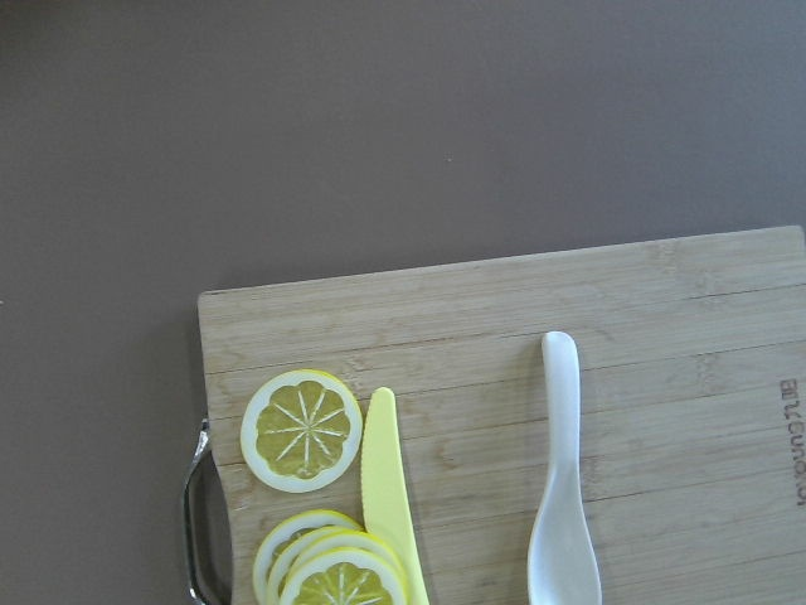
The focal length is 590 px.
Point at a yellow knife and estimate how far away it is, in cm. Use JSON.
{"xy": [387, 516], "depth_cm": 28.7}
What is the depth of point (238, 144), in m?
0.316
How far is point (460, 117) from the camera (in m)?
0.330
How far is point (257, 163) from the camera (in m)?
0.316
